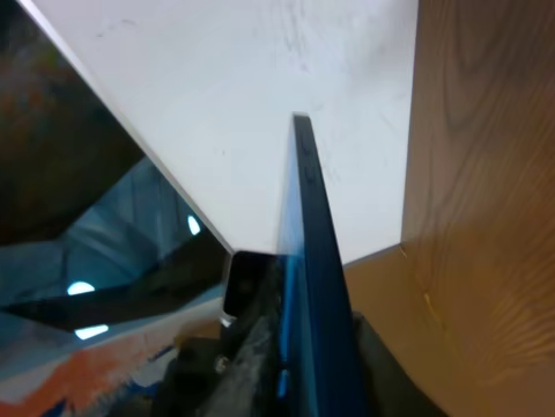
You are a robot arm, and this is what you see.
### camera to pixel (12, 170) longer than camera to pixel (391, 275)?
yes

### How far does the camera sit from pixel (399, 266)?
around 88.9 centimeters

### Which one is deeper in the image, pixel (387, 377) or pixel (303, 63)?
pixel (303, 63)

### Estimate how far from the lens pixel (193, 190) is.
around 54.8 centimeters

